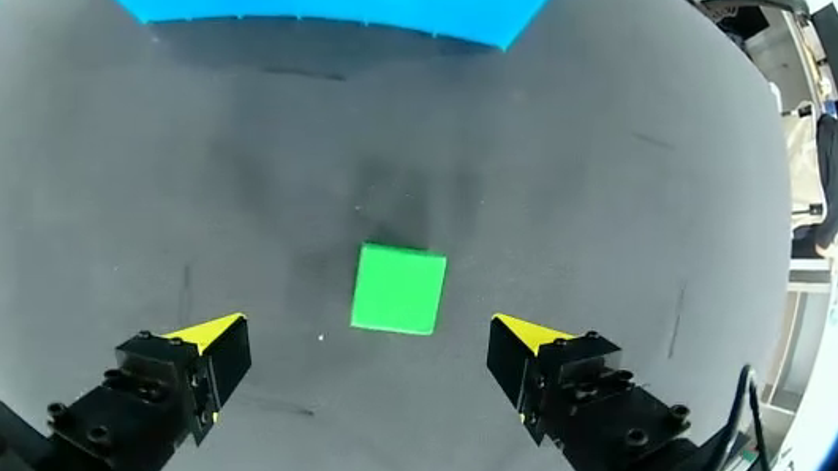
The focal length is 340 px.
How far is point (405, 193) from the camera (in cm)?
14.1
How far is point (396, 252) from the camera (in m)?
0.11
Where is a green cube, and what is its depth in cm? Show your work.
Position in the image: (399, 283)
Endpoints: (357, 284), (440, 296)
Apparent size = sqrt((440 - 357)**2 + (296 - 284)**2) = 84 px
Real size ~ 2.8 cm
Distance from the camera = focal length * real size / apparent size = 340 * 2.8 / 84 = 11.3 cm
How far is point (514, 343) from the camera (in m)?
0.09
